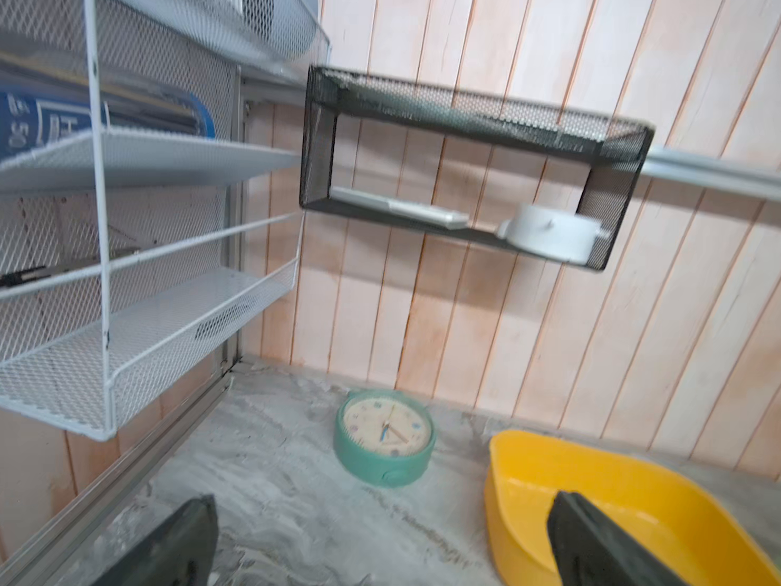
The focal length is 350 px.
[request] Do you know how far the fingertips are from the green clock at (x=383, y=442)?
[reply] 31.5cm.
